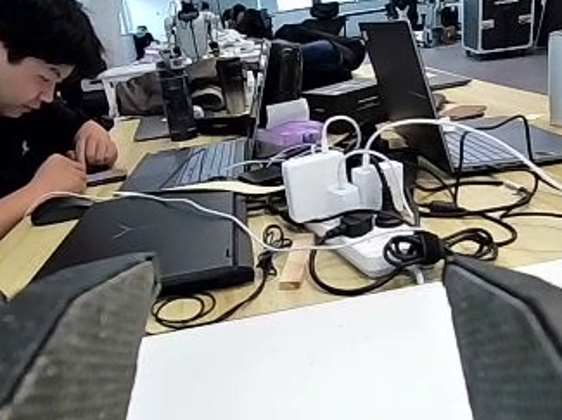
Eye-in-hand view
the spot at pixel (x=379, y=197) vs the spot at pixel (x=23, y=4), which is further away The spot at pixel (x=23, y=4), I'd say.
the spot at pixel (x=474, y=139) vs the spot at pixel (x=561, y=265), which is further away The spot at pixel (x=474, y=139), I'd say.
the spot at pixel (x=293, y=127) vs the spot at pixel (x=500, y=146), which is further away The spot at pixel (x=293, y=127), I'd say.
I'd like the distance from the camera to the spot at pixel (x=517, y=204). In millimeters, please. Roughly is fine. About 673 mm.
